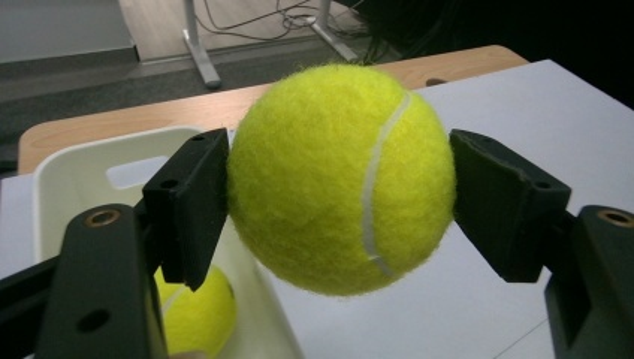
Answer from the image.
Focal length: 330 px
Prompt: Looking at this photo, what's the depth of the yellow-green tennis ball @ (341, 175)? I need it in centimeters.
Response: Around 8.0 centimeters

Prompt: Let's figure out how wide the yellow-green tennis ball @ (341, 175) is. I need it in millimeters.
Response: Around 68 millimeters

